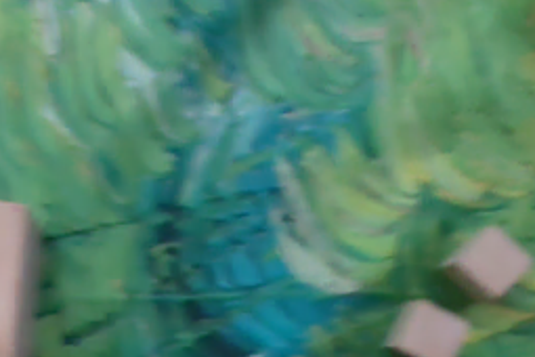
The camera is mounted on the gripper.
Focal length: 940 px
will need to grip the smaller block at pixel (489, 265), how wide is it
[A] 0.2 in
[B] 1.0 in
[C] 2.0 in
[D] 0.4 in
[B]
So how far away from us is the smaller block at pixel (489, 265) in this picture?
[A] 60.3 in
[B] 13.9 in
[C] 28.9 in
[B]
